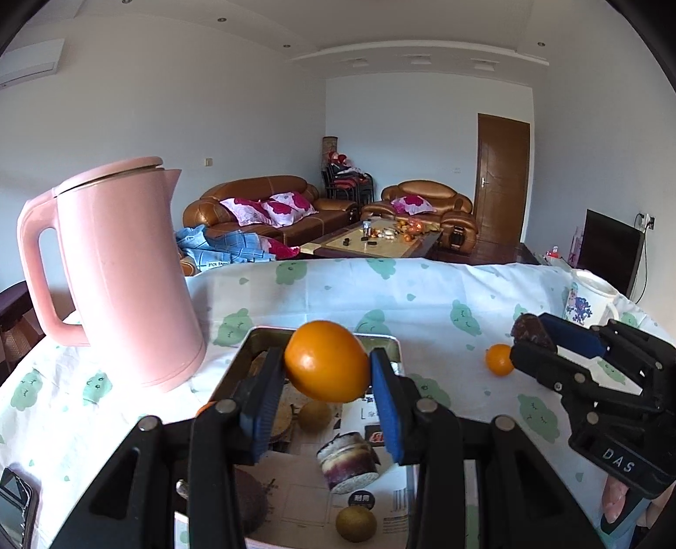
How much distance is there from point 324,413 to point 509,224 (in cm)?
450.5

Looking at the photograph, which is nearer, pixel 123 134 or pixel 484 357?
pixel 484 357

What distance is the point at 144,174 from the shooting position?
173 millimetres

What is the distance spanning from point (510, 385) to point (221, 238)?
59.49 inches

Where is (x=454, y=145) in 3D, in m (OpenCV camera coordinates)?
(1.834, -2.028, 3.561)

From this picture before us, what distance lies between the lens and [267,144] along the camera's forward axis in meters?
3.143

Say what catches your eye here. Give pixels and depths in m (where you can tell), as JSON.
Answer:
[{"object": "dark brown fruit", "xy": [529, 330], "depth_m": 0.127}, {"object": "small yellow-green fruit", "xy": [356, 522]}, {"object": "metal tray", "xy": [380, 338], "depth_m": 0.256}, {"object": "pink kettle", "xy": [124, 273], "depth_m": 0.177}, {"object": "patterned cloth", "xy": [444, 295], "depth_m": 0.377}]

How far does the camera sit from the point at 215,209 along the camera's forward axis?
2.246m

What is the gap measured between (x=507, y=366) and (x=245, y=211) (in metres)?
2.366

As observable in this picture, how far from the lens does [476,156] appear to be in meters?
3.477

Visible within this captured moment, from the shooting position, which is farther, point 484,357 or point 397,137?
point 397,137

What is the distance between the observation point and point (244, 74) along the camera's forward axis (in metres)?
2.459

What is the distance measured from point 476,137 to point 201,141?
3806mm

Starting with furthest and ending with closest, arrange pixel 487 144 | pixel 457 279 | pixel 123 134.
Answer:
pixel 487 144, pixel 123 134, pixel 457 279

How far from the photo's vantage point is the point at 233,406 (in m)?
0.073

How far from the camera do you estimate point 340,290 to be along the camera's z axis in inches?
14.40

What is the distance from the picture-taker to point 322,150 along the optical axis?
4306 millimetres

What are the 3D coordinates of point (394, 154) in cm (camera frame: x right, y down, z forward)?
(93.0, -194.7, 398.0)
